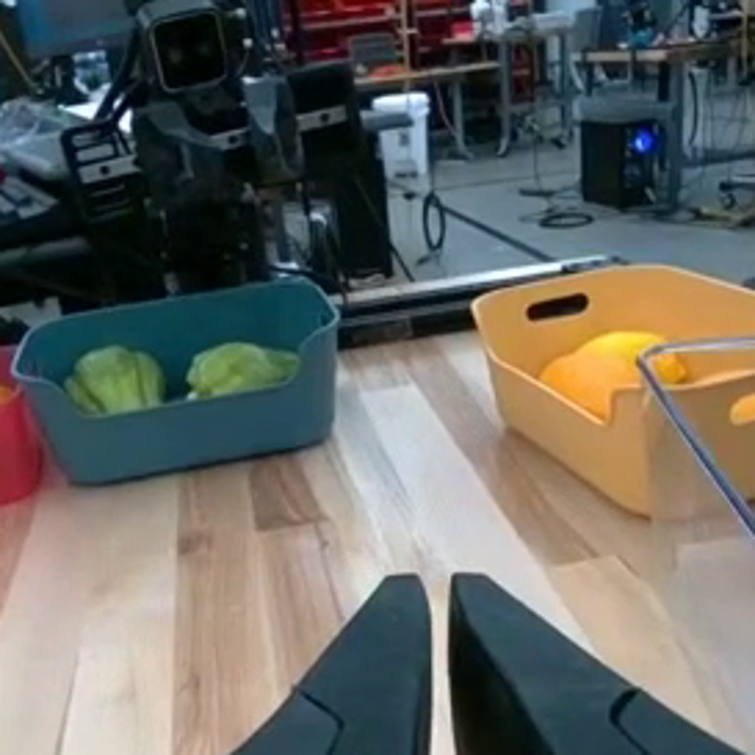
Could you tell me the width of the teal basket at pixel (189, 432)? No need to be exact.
18 cm
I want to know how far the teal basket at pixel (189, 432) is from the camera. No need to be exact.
56 cm
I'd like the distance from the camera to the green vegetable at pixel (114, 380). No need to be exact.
59 cm
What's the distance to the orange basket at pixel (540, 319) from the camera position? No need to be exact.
59 cm
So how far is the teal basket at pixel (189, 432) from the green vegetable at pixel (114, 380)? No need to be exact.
8 cm
